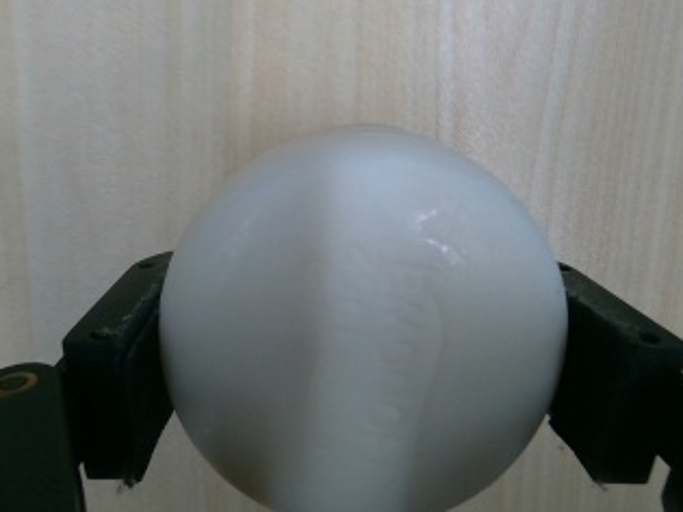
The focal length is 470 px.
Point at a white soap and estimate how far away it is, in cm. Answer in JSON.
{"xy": [365, 324], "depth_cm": 6.5}
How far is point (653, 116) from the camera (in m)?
0.118
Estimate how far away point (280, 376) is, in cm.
6.7
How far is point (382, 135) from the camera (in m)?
0.071
